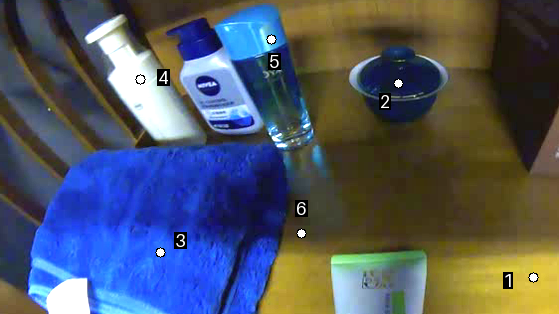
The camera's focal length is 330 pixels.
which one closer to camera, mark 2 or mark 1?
Mark 1.
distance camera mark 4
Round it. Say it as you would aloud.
Twenty-four centimetres.
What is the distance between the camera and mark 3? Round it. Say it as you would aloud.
Seventeen centimetres.
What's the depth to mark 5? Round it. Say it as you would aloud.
Twenty centimetres.
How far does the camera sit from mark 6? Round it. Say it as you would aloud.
Twenty-one centimetres.
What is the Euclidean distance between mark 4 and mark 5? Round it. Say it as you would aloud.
Twelve centimetres.
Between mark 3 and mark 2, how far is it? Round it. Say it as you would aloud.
Twenty centimetres.
